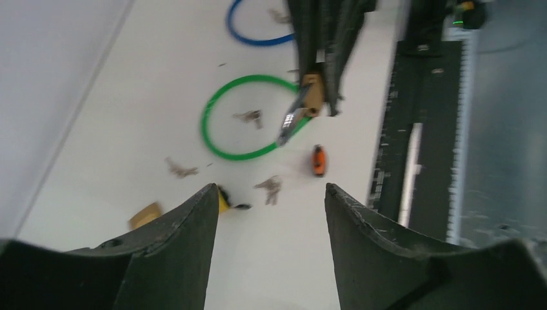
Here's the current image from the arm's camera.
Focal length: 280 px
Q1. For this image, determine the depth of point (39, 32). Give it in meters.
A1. around 0.602 m

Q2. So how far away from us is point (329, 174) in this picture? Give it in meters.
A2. around 0.485 m

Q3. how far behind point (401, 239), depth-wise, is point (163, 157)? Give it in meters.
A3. around 0.504 m

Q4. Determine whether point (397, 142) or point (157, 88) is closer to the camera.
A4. point (397, 142)

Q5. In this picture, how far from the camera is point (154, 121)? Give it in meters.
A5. around 0.616 m

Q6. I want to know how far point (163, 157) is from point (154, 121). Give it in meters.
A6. around 0.095 m

